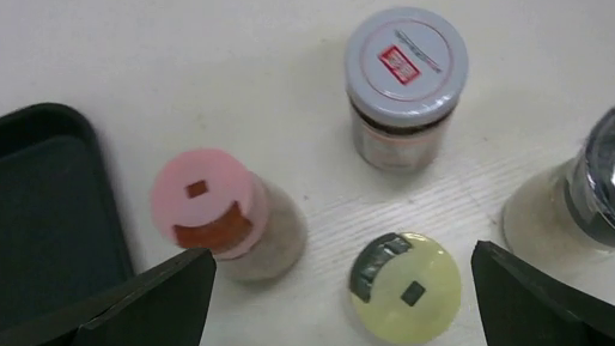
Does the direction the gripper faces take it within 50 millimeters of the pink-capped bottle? No
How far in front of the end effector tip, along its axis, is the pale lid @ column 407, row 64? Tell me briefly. About 116 millimeters, forward only.
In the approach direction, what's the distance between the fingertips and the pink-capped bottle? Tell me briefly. 48 millimeters along the approach axis.
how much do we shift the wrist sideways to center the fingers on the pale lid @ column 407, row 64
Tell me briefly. Around 30 millimeters to the right.
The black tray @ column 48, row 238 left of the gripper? Yes
